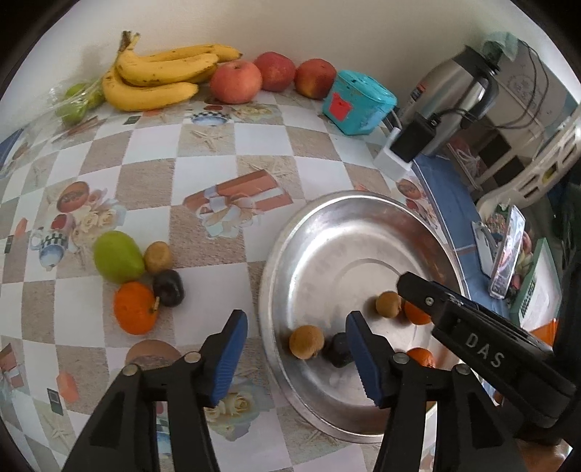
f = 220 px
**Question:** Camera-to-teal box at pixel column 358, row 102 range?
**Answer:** 242 mm, roughly.

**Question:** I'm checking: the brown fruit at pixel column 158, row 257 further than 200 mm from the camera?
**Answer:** nope

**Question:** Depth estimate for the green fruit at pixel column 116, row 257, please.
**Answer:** I'd say 121 mm.

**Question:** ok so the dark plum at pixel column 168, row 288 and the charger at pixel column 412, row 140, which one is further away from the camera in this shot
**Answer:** The charger is the more distant one.

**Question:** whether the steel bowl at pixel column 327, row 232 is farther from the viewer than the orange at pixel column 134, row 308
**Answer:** yep

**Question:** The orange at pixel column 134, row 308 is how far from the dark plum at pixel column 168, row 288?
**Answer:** Best guess: 29 mm.

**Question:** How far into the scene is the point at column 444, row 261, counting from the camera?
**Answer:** 221 mm or so.

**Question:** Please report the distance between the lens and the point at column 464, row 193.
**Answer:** It's roughly 374 mm from the lens.

